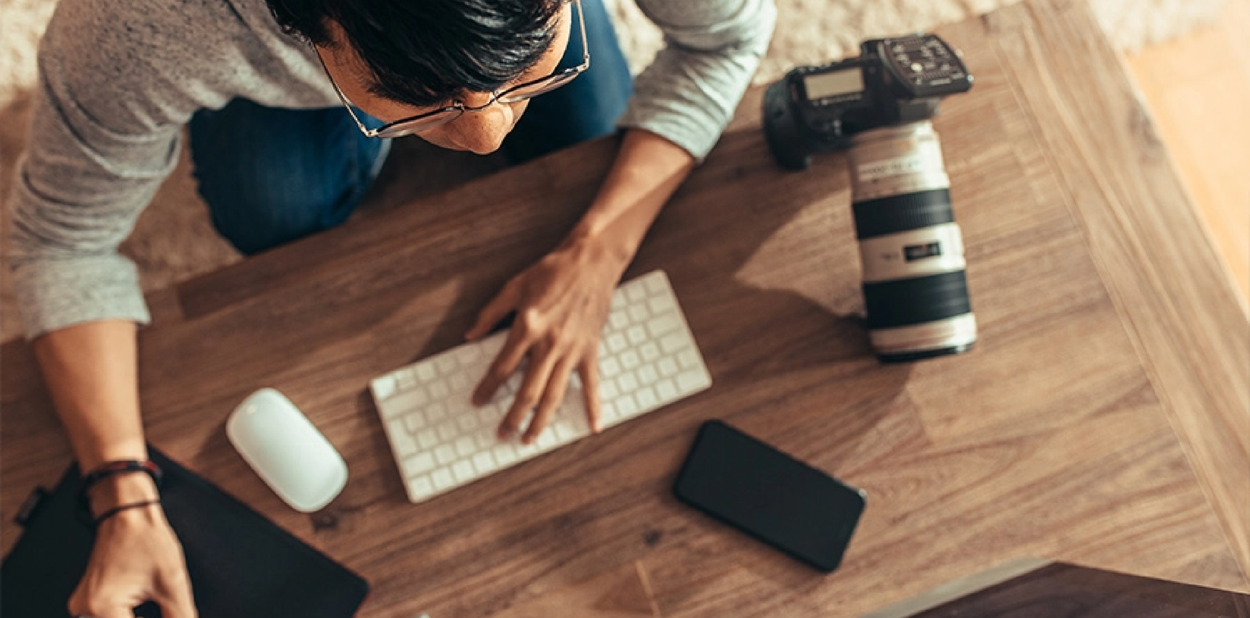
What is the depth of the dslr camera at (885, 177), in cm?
73.3
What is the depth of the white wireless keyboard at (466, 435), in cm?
79.1
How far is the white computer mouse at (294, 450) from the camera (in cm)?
76.1
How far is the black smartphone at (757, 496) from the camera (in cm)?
76.7
